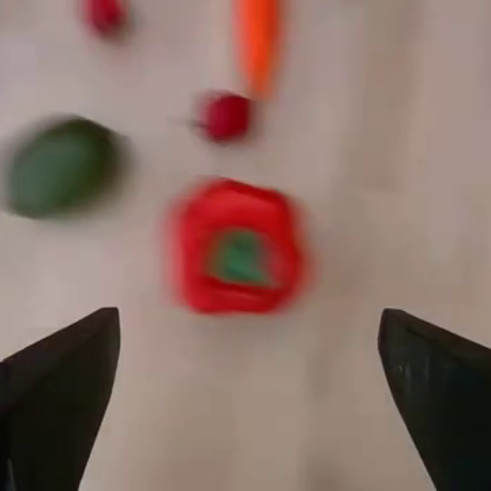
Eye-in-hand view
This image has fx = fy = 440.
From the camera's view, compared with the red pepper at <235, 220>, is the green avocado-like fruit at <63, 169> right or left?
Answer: left
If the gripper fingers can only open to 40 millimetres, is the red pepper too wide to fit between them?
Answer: Yep
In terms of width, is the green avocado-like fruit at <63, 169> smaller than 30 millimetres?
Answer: Nope
